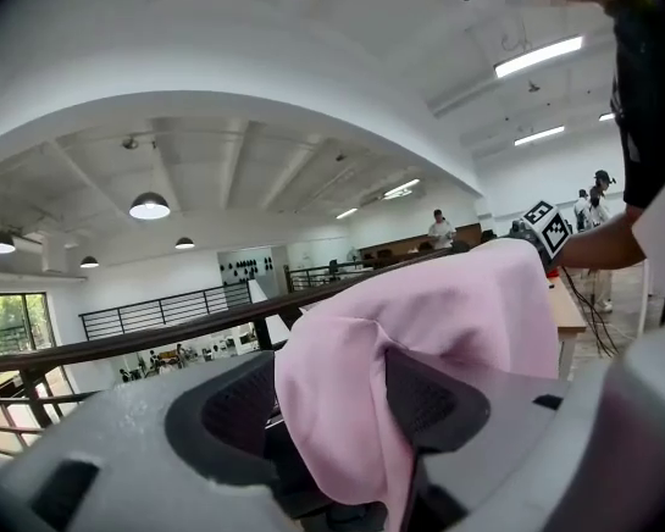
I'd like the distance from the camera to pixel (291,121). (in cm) Approx. 116.4 centimeters
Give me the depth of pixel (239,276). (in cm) Approx. 789.7 centimeters
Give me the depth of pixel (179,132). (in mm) Approx. 2186 millimeters
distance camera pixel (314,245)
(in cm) Approx. 806.5 centimeters
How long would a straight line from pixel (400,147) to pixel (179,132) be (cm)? Approx. 356.8 centimeters
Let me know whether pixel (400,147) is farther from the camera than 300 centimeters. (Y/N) N
